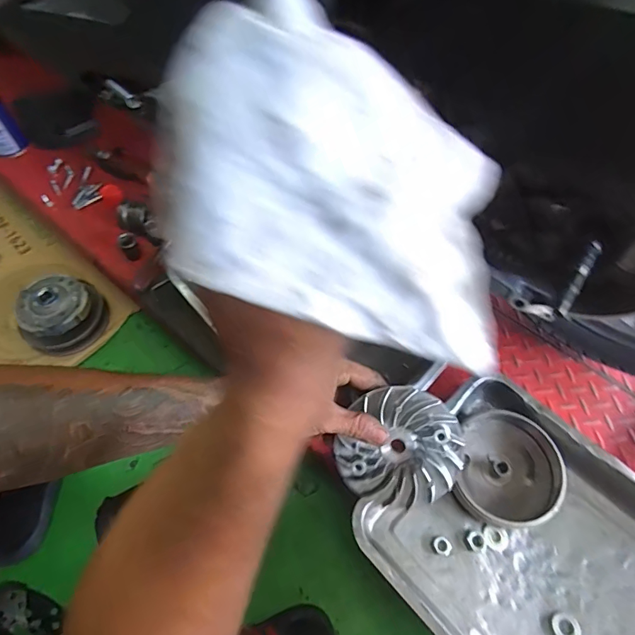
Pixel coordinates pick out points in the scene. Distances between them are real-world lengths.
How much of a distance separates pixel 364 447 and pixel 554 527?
29.8 centimetres

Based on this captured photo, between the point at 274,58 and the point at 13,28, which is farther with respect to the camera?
the point at 13,28

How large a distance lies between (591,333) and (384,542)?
363 mm

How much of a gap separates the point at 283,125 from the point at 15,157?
952 millimetres

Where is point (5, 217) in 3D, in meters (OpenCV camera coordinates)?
(-0.680, -0.218, 0.933)

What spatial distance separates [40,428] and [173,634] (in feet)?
0.557

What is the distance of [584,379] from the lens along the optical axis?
61.5cm

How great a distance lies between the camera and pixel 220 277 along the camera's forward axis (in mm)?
128

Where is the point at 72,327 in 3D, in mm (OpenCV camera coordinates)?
(-424, 17, 738)

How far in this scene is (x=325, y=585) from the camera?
1.974 feet

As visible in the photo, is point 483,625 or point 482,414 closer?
point 483,625

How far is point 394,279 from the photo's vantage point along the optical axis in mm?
132

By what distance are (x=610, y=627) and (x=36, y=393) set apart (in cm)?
60.8

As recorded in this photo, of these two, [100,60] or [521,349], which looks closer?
[100,60]

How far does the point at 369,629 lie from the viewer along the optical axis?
575 millimetres

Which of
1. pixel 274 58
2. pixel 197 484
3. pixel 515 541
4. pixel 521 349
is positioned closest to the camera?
pixel 274 58

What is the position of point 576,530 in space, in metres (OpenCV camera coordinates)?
(0.309, 0.254, 0.509)

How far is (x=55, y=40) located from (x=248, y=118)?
0.518 m

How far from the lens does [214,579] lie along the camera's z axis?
206 millimetres

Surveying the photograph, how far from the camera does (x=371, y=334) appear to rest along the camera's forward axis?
0.143 m

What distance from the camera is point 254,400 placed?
0.553ft

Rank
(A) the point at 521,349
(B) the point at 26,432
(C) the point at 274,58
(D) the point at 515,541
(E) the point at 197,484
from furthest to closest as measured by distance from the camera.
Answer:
(A) the point at 521,349 > (D) the point at 515,541 > (B) the point at 26,432 > (E) the point at 197,484 > (C) the point at 274,58

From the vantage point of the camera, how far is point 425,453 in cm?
38.2
